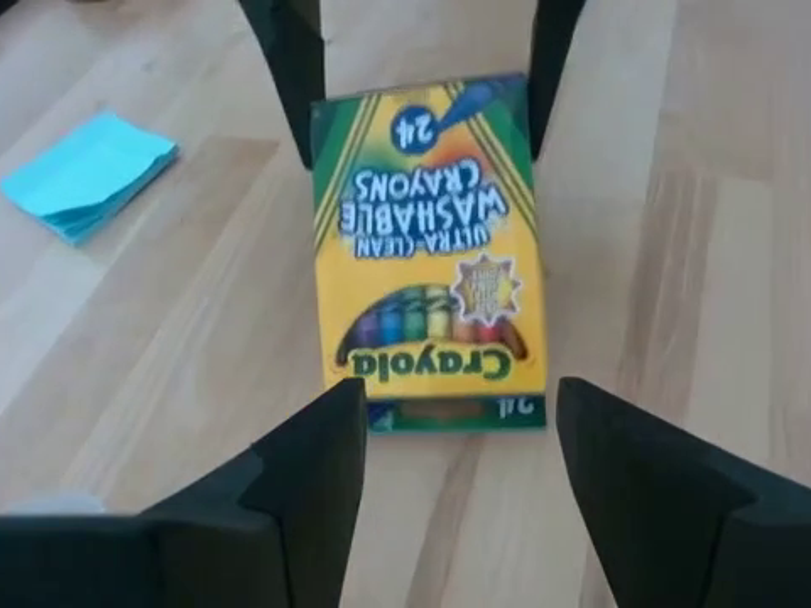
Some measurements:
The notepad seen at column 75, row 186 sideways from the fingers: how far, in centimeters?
19.4cm left.
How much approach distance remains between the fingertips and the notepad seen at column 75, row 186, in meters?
0.200m.
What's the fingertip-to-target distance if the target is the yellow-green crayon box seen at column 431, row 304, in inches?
2.4in.
